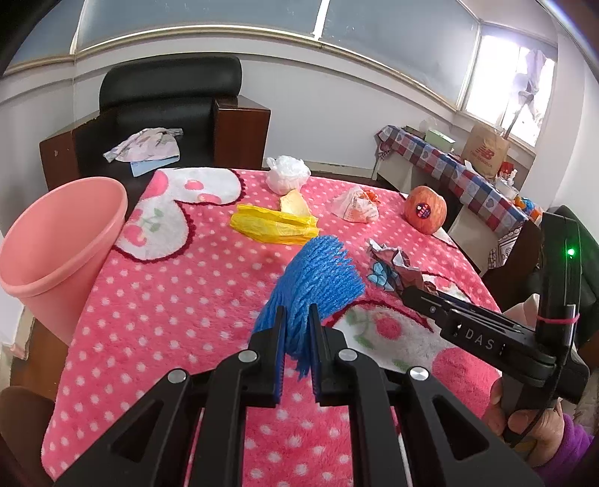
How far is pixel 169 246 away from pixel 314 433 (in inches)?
8.72

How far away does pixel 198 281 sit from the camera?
0.201 m

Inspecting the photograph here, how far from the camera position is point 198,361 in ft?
0.480

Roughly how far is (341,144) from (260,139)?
1.124m

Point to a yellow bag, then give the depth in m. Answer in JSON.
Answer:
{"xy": [273, 227], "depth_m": 0.245}

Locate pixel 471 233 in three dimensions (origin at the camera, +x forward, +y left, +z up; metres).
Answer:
(1.129, -1.073, 0.127)

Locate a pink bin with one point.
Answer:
(60, 247)

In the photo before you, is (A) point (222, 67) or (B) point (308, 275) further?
(A) point (222, 67)

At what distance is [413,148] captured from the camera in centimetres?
141.1

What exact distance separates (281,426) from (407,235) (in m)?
0.320

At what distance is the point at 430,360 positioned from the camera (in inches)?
7.10

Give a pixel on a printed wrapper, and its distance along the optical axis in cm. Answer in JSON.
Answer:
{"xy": [354, 208], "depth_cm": 30.6}

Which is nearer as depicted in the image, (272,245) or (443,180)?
(272,245)

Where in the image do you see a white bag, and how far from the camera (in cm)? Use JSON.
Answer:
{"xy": [286, 174], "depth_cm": 30.3}

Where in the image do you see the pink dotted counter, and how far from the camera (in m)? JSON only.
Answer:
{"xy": [180, 300], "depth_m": 0.181}

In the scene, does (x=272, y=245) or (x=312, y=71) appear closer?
(x=272, y=245)

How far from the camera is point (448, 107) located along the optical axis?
4.982 feet

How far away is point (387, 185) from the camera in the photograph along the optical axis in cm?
184.8

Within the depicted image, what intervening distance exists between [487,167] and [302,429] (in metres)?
1.805

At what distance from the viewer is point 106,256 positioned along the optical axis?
0.180 metres

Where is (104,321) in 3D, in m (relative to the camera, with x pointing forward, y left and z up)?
(0.136, 0.162, -0.057)

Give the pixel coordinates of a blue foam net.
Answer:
(318,277)

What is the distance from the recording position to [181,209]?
271 mm
